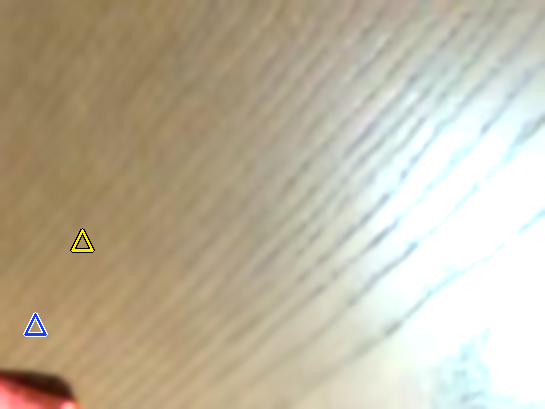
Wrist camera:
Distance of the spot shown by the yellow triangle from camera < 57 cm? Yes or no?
Yes
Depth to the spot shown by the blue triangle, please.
Around 28.3 cm
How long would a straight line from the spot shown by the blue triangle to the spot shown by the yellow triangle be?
Around 4.0 cm
